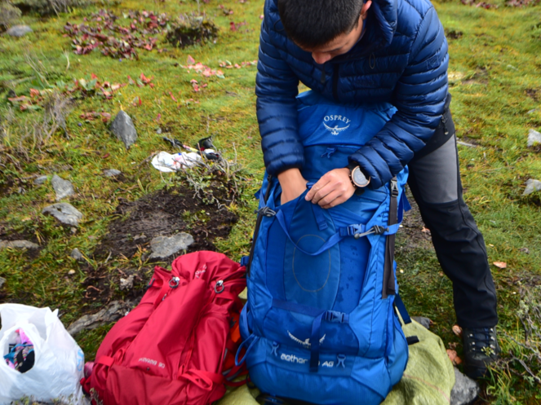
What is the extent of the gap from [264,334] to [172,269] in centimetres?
81

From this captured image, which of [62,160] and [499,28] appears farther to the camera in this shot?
[499,28]

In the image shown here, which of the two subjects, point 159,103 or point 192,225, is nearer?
point 192,225

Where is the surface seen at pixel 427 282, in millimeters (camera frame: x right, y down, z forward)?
(1216, 627, 3645)

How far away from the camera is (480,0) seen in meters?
9.74

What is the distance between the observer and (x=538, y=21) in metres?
8.53

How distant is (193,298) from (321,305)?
76 cm

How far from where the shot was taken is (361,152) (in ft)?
7.31

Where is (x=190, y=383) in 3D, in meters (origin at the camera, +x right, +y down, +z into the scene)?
(-0.43, 0.97, 2.30)

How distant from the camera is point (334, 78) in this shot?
2.26 m

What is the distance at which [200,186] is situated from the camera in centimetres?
423

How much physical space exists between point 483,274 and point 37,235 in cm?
339

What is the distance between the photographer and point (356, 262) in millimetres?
2363

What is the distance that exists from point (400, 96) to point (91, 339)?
8.09ft

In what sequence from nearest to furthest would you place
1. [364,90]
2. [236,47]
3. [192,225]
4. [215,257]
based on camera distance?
1. [364,90]
2. [215,257]
3. [192,225]
4. [236,47]

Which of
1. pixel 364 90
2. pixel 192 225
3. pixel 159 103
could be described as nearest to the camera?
pixel 364 90

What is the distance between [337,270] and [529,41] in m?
7.37

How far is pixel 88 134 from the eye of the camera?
4978mm

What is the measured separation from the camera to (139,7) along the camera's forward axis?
350 inches

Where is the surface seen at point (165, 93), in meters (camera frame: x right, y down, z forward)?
(-1.49, -1.55, 5.97)

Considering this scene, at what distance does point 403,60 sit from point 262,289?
1.37 meters

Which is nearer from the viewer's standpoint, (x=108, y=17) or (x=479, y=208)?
(x=479, y=208)

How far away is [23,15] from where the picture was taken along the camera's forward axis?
8.38 metres
